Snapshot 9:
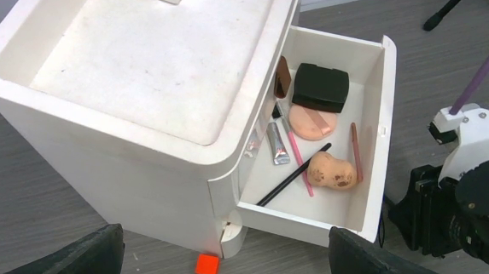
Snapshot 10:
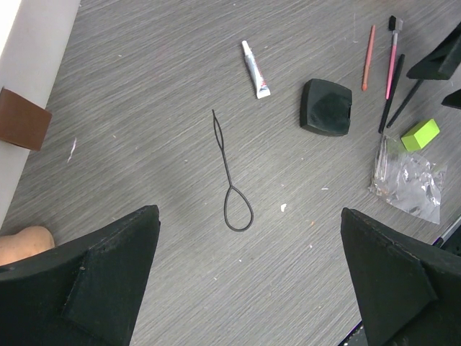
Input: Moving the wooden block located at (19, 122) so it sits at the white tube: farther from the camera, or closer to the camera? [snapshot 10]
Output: Farther.
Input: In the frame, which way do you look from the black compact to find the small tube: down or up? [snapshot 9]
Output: Down.
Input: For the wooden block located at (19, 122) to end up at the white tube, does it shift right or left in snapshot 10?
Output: Right.
